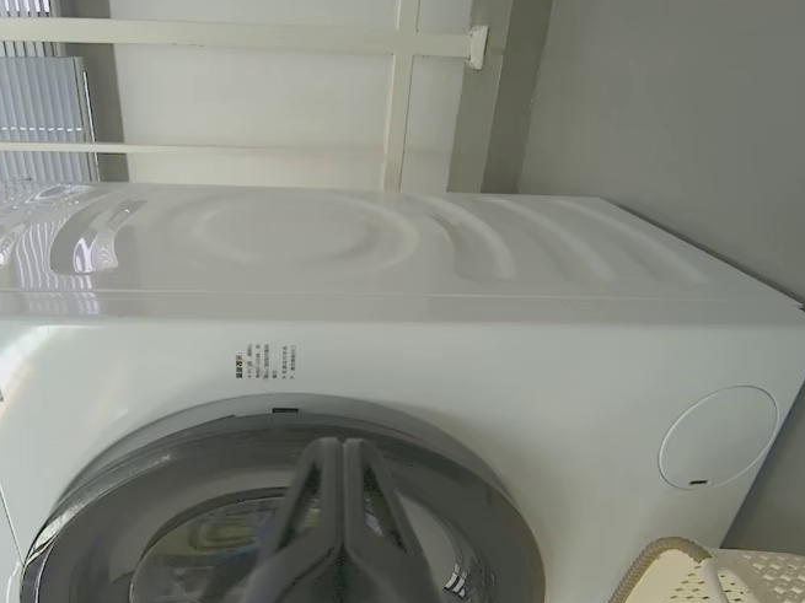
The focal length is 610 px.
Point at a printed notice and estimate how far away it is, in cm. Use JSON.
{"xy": [267, 361], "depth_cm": 44.8}
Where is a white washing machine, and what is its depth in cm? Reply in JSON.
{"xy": [97, 349], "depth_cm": 43.4}
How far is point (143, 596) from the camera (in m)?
0.569
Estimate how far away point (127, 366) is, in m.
0.443
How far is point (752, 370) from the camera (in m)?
0.476
